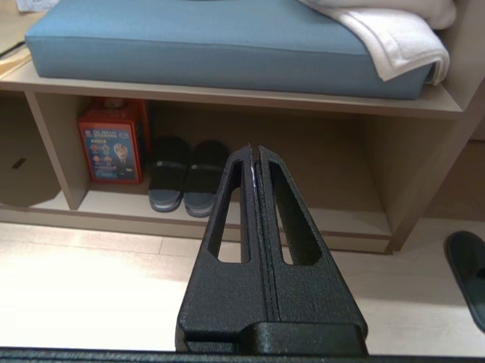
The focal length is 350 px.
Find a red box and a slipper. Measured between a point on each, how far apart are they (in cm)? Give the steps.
Red box: pixel (113, 126), depth ≈ 83.1 cm
Slipper: pixel (481, 273), depth ≈ 83.0 cm
Gap in the image plane ≈ 94.7 cm
Depth gap = 83.1 - 83.0 = 0.1 cm
Straight-line distance = √(gap in the image plane² + depth gap²) = √(94.7² + 0.1²) = 94.7 cm
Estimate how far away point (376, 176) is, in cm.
95.9
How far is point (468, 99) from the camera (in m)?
0.603
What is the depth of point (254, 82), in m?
0.634
